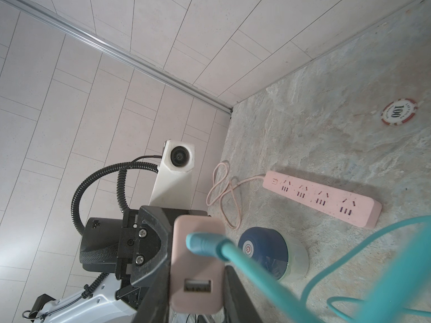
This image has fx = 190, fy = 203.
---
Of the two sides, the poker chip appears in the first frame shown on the right.
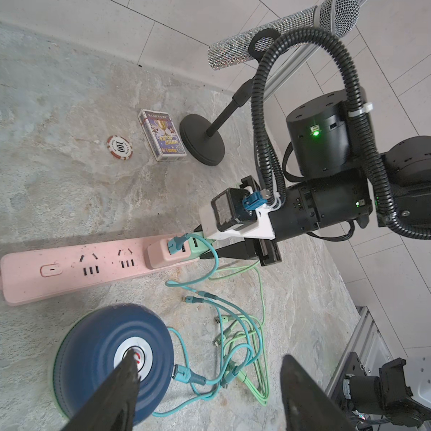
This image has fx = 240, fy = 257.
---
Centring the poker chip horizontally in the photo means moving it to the right.
